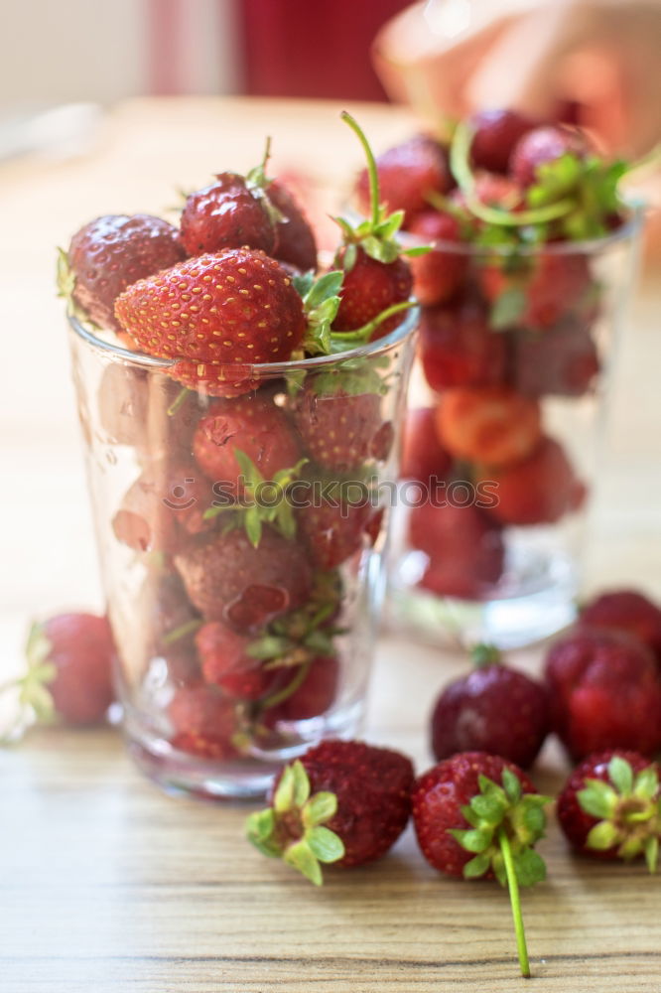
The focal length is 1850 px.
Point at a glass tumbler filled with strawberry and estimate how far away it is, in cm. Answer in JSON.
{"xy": [238, 468], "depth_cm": 40.0}
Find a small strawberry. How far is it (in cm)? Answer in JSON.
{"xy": [481, 825], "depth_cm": 40.7}
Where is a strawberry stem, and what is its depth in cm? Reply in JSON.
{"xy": [515, 903], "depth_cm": 40.2}
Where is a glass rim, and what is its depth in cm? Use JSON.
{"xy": [254, 366], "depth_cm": 39.0}
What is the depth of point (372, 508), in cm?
43.2
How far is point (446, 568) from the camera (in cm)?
54.1
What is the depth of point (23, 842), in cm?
43.8
